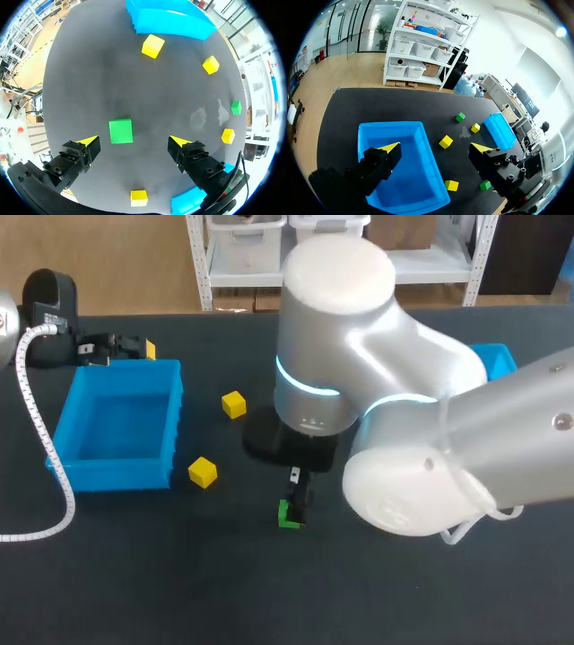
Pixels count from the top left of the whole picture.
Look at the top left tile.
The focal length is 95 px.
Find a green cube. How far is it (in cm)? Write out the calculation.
Pixel: (121, 130)
Endpoints: (109, 132), (132, 130)
Span in the image = sqrt((132 - 109)^2 + (132 - 130)^2) = 23 px
Actual span: about 2.9 cm
Depth = focal length * actual span / span in the image = 95 * 2.9 / 23 = 12.0 cm
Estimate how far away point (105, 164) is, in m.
0.136
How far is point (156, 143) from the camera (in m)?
0.145
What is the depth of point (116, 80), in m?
0.151
